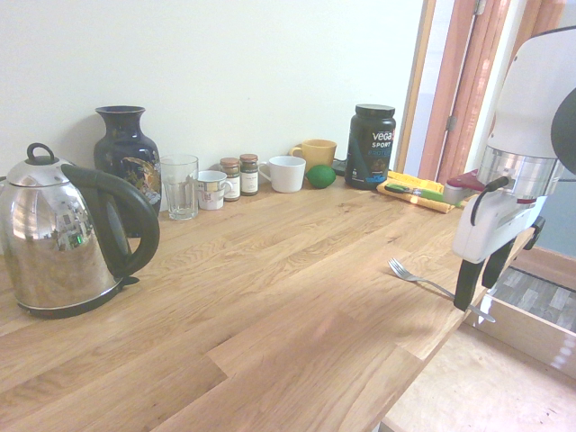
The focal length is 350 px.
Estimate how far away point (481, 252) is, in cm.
41.0
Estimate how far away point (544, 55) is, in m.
0.37
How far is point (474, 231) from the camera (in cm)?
40.7
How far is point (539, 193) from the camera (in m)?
0.41
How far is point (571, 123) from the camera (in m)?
0.30
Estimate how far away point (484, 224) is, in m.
0.40
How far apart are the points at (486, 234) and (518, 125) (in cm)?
12.9
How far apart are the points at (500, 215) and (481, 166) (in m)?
0.08
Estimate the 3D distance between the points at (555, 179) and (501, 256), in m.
0.15
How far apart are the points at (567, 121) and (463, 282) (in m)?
0.24
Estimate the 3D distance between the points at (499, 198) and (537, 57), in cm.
15.2
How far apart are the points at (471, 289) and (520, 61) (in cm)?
28.3
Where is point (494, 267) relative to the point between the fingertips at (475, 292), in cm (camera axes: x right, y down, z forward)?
3.4, -3.5, 1.0
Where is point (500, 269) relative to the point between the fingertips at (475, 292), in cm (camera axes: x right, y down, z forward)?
4.0, -3.3, 0.3
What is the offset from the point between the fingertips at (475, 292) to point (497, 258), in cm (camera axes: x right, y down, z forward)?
3.4, -4.9, 0.3
